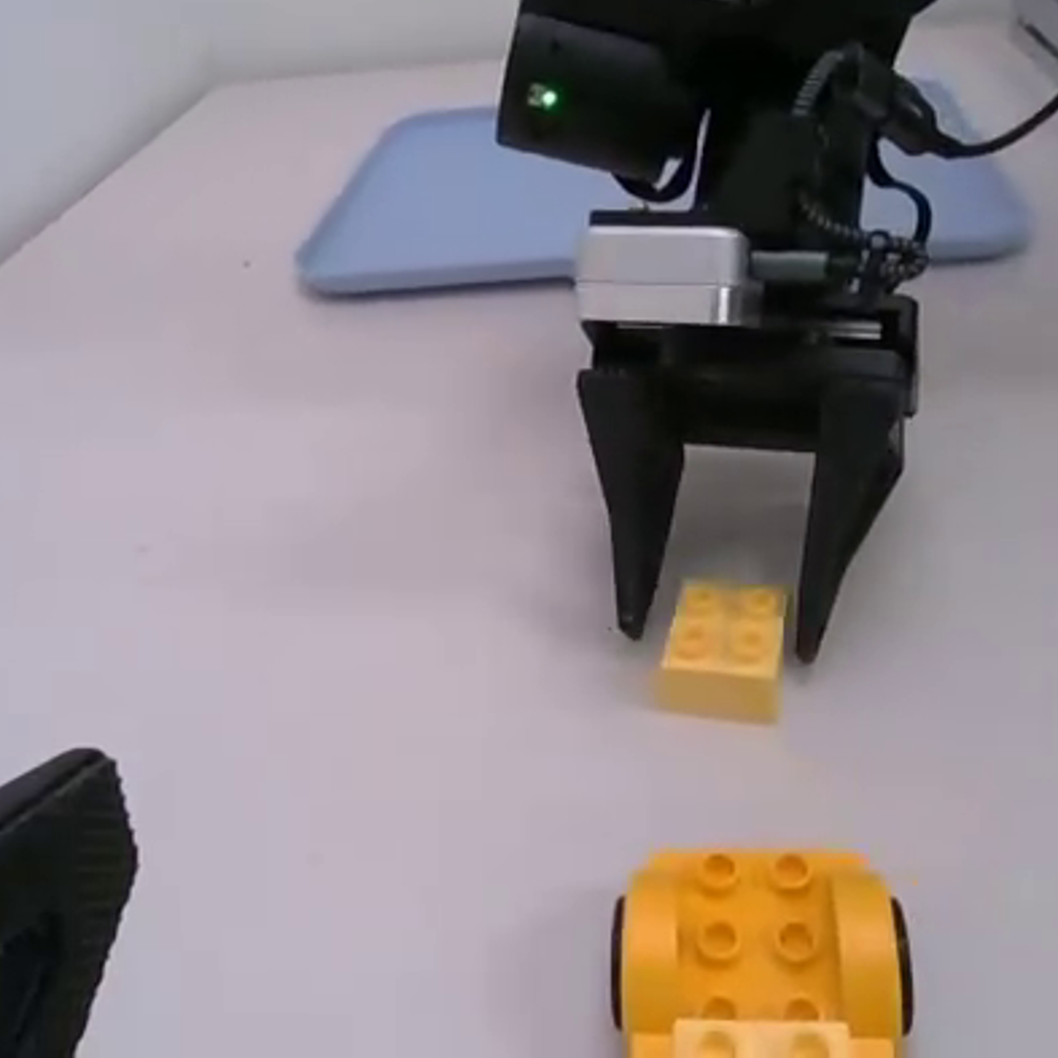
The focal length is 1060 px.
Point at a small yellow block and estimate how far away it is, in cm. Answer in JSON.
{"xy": [728, 628], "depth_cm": 29.9}
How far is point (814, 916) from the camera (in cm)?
22.4
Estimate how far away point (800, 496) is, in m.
0.38
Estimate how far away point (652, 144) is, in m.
0.34
